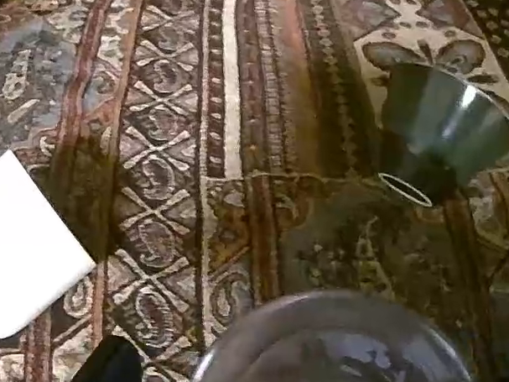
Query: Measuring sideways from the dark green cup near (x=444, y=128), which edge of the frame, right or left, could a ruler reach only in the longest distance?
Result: Left.
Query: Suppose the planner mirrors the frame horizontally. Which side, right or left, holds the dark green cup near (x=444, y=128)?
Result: Left.
